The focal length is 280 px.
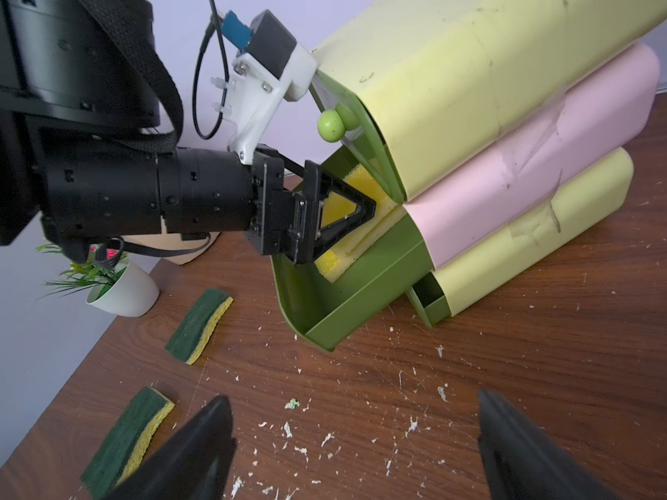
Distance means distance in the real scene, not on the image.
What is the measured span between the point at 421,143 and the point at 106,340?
737 mm

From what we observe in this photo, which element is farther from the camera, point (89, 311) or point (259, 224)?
point (89, 311)

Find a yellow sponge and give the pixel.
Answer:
(360,178)

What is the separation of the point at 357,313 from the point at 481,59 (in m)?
0.17

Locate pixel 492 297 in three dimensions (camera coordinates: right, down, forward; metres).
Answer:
(0.171, 0.048, 0.298)

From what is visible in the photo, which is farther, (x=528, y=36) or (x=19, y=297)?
(x=19, y=297)

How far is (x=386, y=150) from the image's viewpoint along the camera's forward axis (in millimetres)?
156

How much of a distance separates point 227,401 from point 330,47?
255mm

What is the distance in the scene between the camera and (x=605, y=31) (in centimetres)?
15.0

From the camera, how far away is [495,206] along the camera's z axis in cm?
20.7

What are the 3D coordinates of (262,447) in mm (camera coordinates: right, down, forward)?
(-77, 200, 309)

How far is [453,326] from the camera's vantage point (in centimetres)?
29.9

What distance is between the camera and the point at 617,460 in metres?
0.19

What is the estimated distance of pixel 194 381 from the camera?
16.49 inches

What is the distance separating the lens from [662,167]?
29.6 cm

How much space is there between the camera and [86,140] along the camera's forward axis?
16.5 centimetres

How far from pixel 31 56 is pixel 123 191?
6.7 cm
